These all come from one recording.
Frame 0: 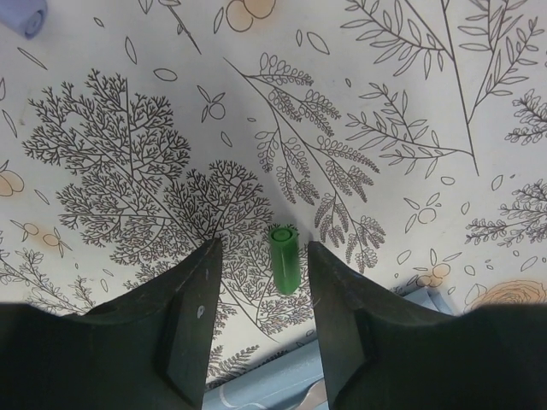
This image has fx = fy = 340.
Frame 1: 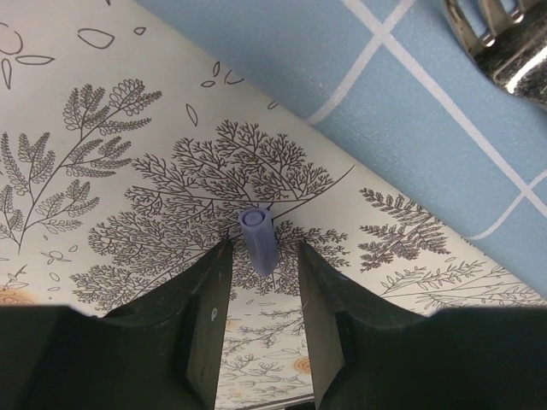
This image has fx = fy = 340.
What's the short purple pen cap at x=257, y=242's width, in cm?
Approximately 1.2cm.
